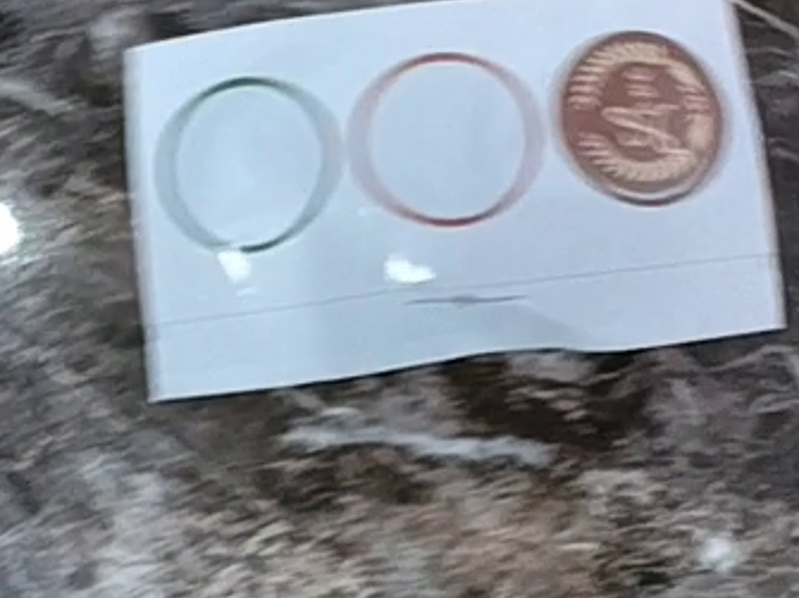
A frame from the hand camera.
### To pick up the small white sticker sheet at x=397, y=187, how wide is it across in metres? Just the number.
0.064

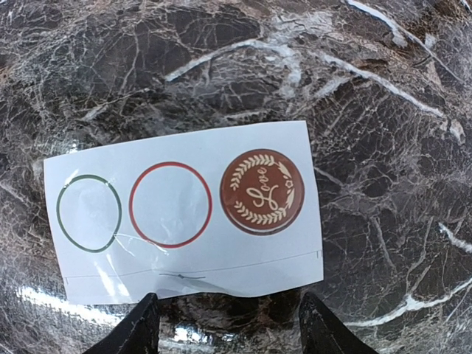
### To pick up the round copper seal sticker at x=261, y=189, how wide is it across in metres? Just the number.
0.033

